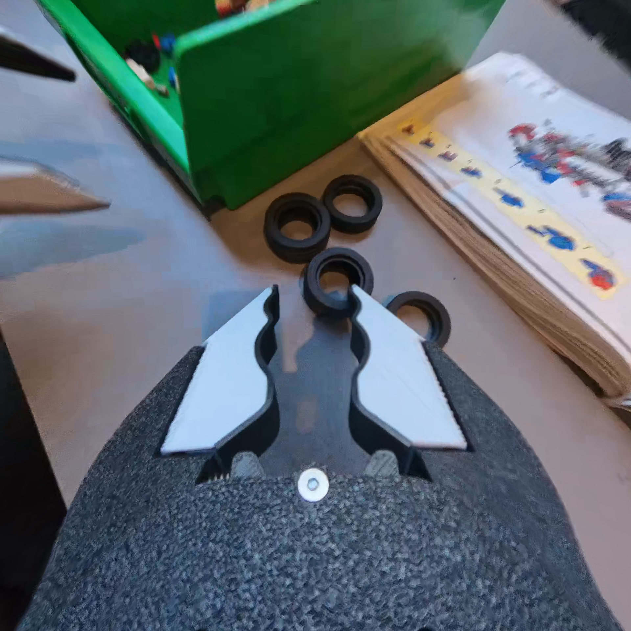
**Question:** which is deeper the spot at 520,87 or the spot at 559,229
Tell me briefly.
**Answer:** The spot at 520,87, it's more distant.

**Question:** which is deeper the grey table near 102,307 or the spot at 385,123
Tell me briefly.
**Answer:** The spot at 385,123, it's more distant.

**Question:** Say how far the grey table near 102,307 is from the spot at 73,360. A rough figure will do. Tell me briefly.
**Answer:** The distance is about 0.03 m.

